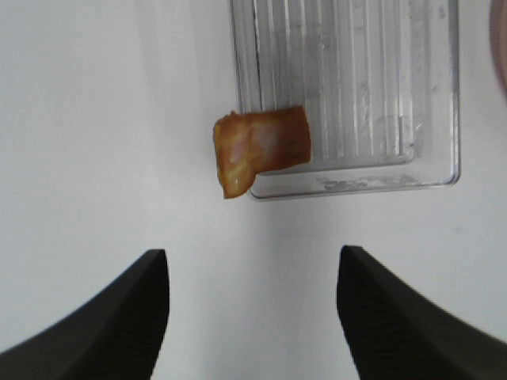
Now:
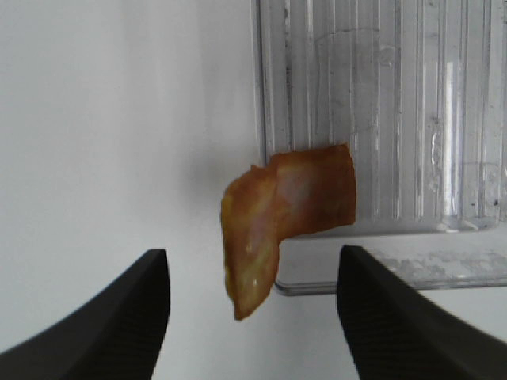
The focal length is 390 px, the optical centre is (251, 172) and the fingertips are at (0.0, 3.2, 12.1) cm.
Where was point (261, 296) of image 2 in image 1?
[240, 190]
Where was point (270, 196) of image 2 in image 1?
[245, 133]
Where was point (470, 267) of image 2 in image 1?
[385, 182]
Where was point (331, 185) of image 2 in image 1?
[292, 135]
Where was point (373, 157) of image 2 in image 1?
[321, 114]
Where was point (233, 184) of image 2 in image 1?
[219, 120]
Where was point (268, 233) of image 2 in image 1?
[244, 156]
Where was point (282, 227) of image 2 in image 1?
[257, 164]
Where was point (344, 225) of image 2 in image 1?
[303, 163]
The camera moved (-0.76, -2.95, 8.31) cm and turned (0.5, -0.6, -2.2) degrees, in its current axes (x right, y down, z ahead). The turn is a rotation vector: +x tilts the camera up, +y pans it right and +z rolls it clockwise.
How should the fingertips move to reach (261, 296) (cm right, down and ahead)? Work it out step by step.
Match in image 1: (240, 190)
Lens distortion: small
With the camera's turn undone = (240, 190) rotated by (-0.5, 0.6, 2.2) degrees = (243, 193)
Disparity in y = 193 - 296 = -103 px
Pixels from centre = 193 - 172 = 21 px
Depth = (focal length · move down - pixels from centre · move ahead) / disparity = (390 · (-2.95) - 21 · 8.31) / (-103) = (-1150.5 - 174.51) / (-103) = -1325.01 / (-103) = 12.9 cm
Right of the camera = (x - centre x) · depth / focal length = (261 - 251) · 12.9 / 390 = 0.3 cm
Down from the camera = (y - centre y) · depth / focal length = (296 - 172) · 12.9 / 390 = 4.1 cm
From the fingertips = (right, down, depth) - fingertips = (0.3, 4.1, 12.9) - (0.0, 3.2, 12.1) = (0.3, 0.9, 0.8) cm
Between the fingers? maybe
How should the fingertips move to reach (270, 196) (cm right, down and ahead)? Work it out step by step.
Match in image 1: (245, 133)
Lens distortion: small
With the camera's turn undone = (245, 133) rotated by (-0.5, 0.6, 2.2) degrees = (251, 136)
Disparity in y = 136 - 196 = -60 px
Pixels from centre = 136 - 172 = -36 px
Depth = (focal length · move down - pixels from centre · move ahead) / disparity = (390 · (-2.95) - (-36) · 8.31) / (-60) = (-1150.5 - (-299.16)) / (-60) = -851.34 / (-60) = 14.2 cm
Right of the camera = (x - centre x) · depth / focal length = (270 - 251) · 14.2 / 390 = 0.7 cm
Down from the camera = (y - centre y) · depth / focal length = (196 - 172) · 14.2 / 390 = 0.9 cm
From the fingertips = (right, down, depth) - fingertips = (0.7, 0.9, 14.2) - (0.0, 3.2, 12.1) = (0.7, -2.3, 2.1) cm
Between the fingers? no
